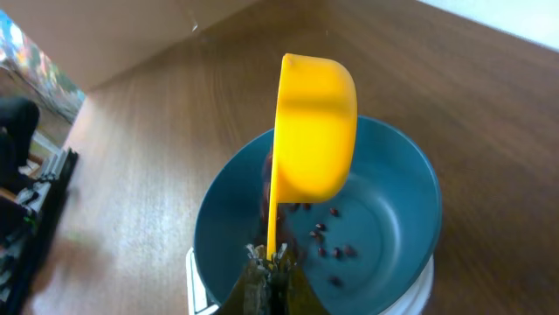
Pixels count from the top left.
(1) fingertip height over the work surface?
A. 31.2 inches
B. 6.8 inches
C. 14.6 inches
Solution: B
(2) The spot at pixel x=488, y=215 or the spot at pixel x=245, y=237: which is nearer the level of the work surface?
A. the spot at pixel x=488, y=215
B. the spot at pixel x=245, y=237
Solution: A
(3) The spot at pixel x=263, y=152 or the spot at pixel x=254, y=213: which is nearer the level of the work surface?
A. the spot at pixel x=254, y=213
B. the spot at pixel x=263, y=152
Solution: A
